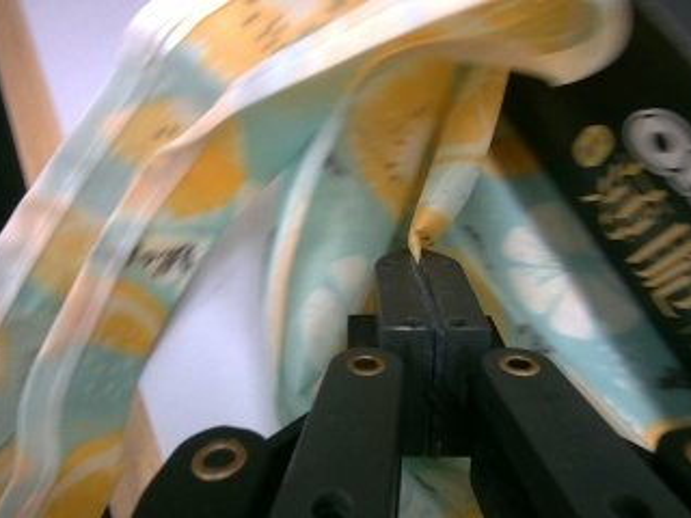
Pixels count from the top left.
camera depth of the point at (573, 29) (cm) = 9.1
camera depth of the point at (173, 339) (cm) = 11.8
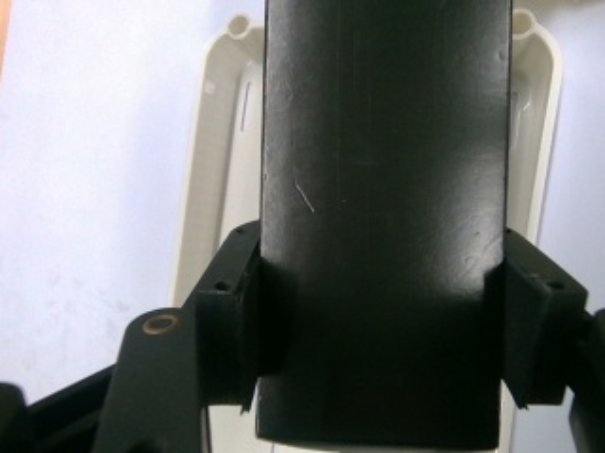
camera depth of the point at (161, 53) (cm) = 31.8
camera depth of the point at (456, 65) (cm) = 8.1
